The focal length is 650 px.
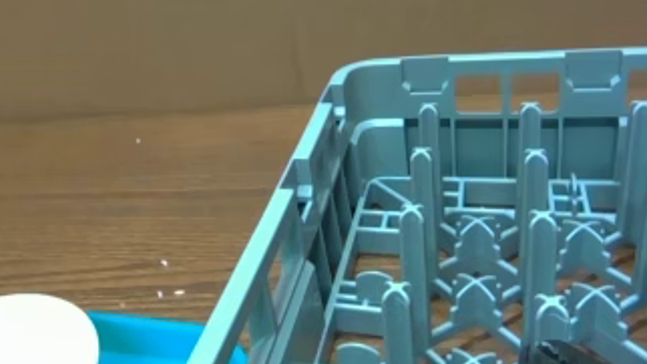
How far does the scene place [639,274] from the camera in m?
0.35

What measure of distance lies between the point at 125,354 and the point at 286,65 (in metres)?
0.35

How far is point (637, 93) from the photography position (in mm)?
584

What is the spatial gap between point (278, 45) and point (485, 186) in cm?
26.3

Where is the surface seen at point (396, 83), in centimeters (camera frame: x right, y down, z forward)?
(4.6, -6.5, 43.5)

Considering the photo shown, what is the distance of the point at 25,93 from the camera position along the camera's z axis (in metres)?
0.69

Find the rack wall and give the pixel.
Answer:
[276, 258]

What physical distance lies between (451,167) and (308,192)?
5.97 inches

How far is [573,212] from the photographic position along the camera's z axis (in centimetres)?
41.6

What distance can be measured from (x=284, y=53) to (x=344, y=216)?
26.1 centimetres

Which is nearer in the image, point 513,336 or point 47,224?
point 513,336

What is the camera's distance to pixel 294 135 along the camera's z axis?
0.59 m

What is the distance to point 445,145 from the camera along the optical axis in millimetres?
447

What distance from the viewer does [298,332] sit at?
30.2 cm

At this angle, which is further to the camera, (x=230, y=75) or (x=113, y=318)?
(x=230, y=75)

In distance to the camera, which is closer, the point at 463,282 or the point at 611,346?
the point at 611,346

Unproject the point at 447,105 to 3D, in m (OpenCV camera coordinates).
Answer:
(0.077, -0.049, 0.433)

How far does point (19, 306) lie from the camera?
0.33 meters
